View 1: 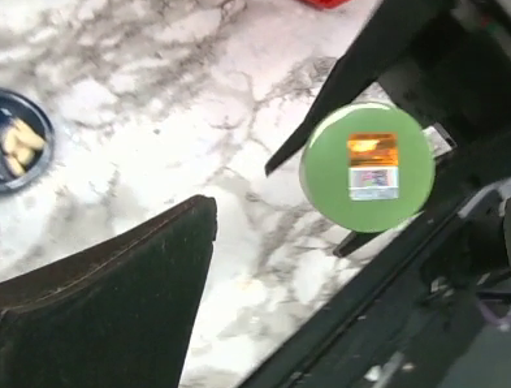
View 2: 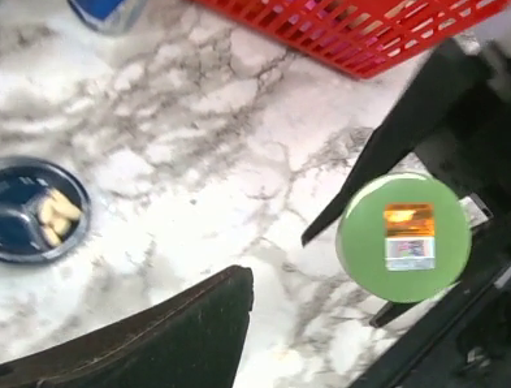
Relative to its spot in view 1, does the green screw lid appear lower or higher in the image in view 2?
Lower
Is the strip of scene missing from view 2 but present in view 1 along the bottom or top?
Bottom
